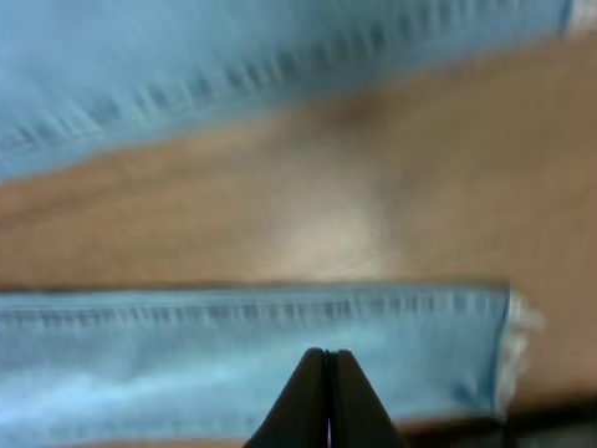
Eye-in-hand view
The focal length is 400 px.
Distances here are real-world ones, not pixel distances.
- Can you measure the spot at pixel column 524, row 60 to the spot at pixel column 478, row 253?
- 0.119 m.
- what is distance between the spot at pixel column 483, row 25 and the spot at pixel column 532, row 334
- 0.224 m.
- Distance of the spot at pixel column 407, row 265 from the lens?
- 0.263 m.
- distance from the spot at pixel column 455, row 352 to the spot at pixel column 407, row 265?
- 0.096 m.
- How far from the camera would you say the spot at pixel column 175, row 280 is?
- 0.277 m.
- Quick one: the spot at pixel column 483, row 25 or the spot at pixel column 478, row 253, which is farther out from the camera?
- The spot at pixel column 478, row 253.
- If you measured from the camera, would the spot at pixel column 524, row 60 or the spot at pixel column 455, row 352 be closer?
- The spot at pixel column 524, row 60.
